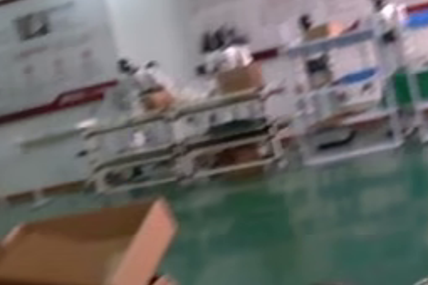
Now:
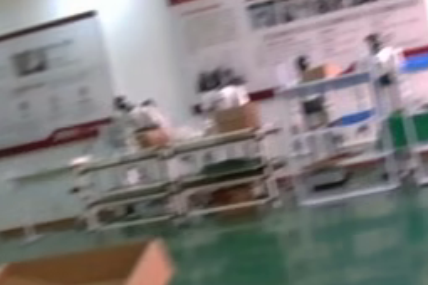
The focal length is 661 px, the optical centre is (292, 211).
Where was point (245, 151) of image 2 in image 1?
[250, 112]
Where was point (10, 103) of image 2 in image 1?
[15, 67]
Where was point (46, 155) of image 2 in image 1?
[52, 119]
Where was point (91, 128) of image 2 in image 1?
[96, 91]
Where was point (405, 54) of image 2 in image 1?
[409, 10]
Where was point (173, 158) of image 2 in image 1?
[179, 120]
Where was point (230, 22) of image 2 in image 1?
out of view
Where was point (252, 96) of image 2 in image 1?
[256, 56]
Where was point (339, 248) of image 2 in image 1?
[345, 206]
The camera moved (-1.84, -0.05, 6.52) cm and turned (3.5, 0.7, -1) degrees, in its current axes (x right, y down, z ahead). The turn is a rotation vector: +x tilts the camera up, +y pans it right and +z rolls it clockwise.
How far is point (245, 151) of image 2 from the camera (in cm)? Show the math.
Same point in image 1: (250, 112)
Lens distortion: small
Without the rotation = (250, 112) rotated by (-3.5, -0.7, 1) degrees = (244, 152)
Shift in x = 244 - 245 = -1 px, too small to triangulate
Depth ≈ 643.4 cm
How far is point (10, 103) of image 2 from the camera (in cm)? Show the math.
Same point in image 1: (15, 67)
Lens distortion: small
Without the rotation = (15, 67) rotated by (-3.5, -0.7, 1) degrees = (11, 103)
Shift in x = 11 - 10 = 1 px, too small to triangulate
Depth ≈ 741.8 cm
